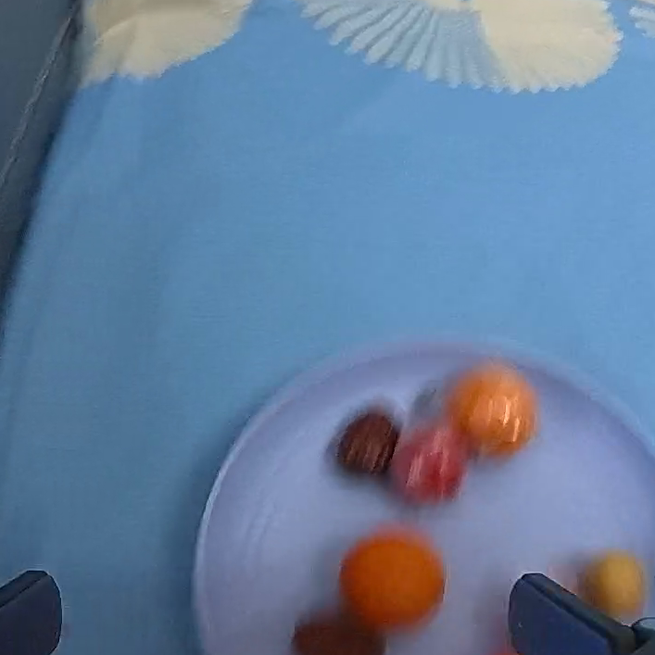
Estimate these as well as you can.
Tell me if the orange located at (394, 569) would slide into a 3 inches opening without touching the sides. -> yes
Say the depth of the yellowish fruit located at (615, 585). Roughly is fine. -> 9 inches
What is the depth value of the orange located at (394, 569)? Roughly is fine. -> 9 inches
